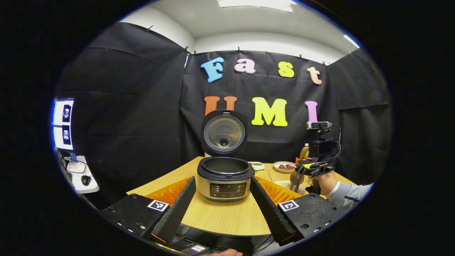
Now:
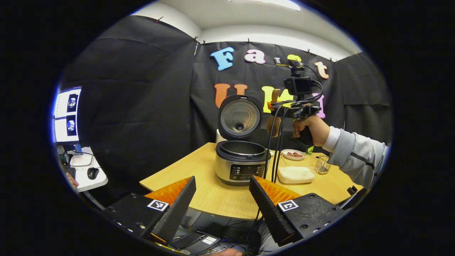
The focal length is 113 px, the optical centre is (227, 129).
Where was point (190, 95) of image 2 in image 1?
[180, 108]
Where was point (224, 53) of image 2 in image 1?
[213, 64]
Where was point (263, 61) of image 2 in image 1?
[253, 70]
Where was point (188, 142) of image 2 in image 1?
[178, 155]
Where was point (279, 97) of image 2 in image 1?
[270, 108]
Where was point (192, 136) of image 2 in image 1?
[182, 150]
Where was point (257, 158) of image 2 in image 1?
[237, 177]
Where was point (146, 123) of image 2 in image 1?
[137, 136]
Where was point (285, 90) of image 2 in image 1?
[276, 100]
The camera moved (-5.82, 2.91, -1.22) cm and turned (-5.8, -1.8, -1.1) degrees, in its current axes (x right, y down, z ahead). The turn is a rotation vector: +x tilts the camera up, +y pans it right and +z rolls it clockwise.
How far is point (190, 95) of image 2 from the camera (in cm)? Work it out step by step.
Match in image 1: (180, 108)
Lens distortion: too large to triangulate
Estimated depth ≈ 97.9 cm
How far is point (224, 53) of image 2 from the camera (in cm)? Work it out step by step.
Match in image 1: (213, 64)
Lens distortion: too large to triangulate
Estimated depth ≈ 93.8 cm
